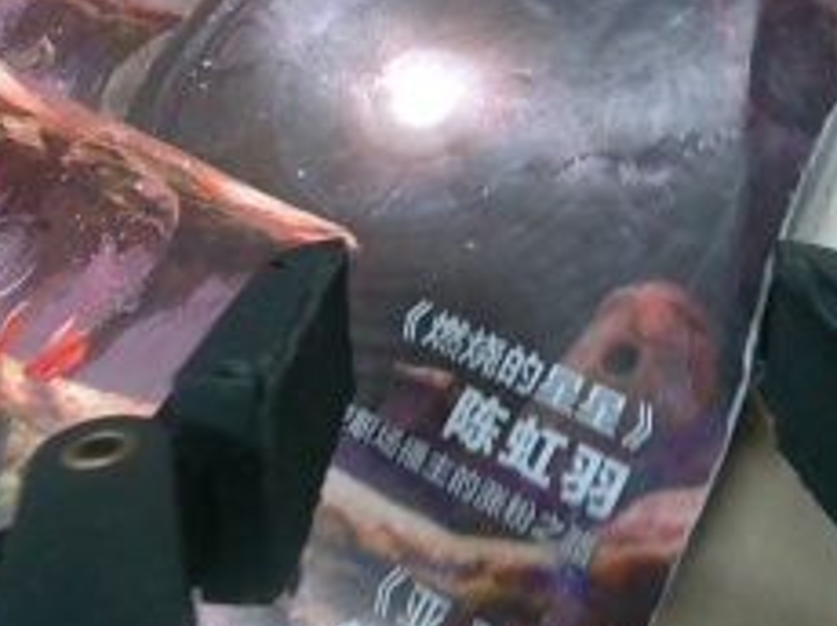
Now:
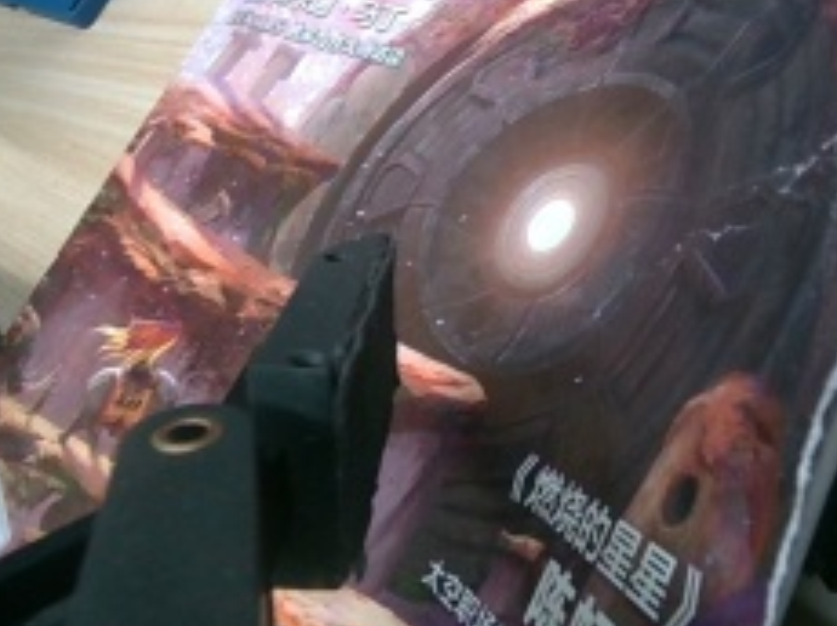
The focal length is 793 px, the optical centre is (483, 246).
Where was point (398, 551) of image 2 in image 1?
hidden
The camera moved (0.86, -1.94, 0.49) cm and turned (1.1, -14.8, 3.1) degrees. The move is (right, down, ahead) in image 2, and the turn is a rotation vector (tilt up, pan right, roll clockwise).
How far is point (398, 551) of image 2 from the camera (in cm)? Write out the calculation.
In image 1: hidden, so can't triangulate
Estimated depth: about 10.1 cm
